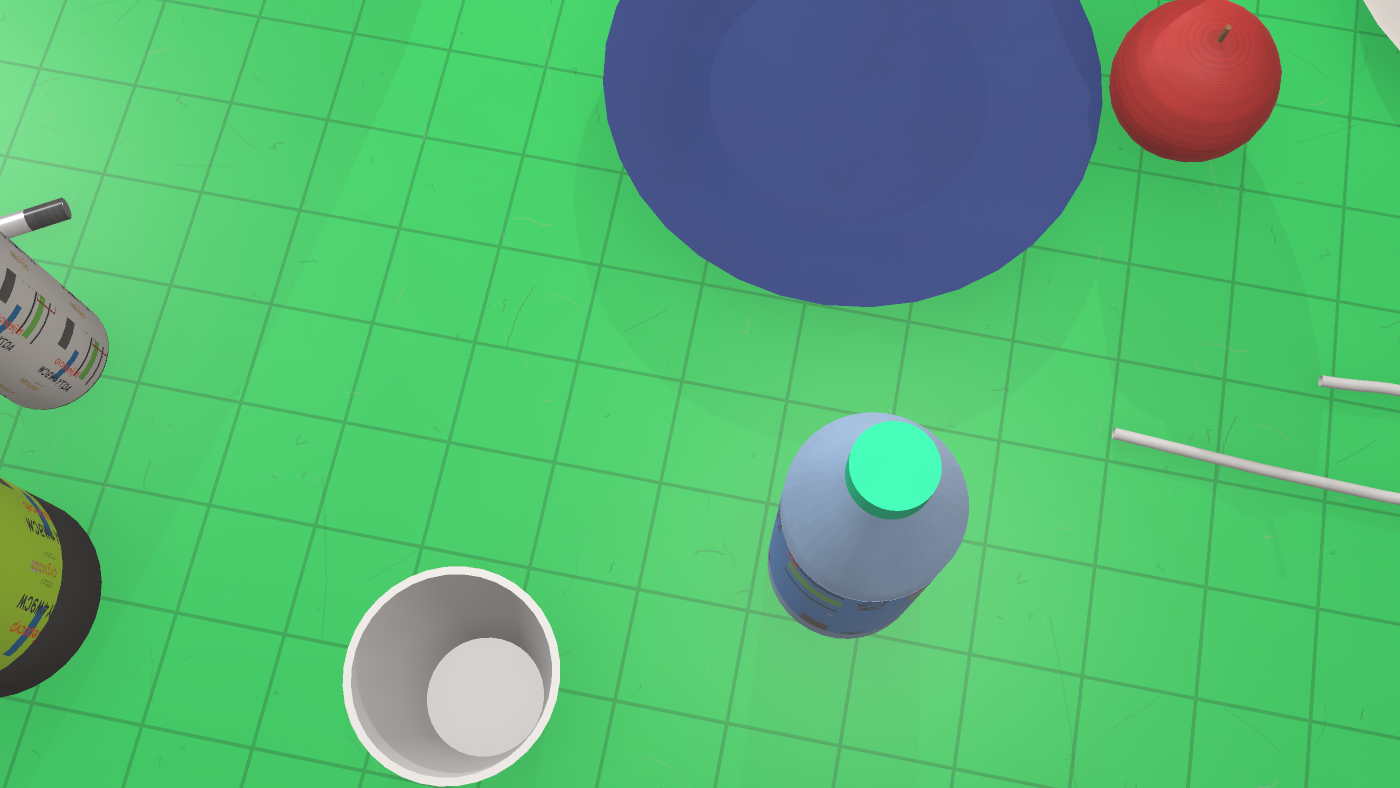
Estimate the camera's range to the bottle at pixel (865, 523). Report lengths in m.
0.474 m.
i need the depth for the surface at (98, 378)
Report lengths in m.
0.638 m.
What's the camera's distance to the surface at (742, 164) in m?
0.670 m.
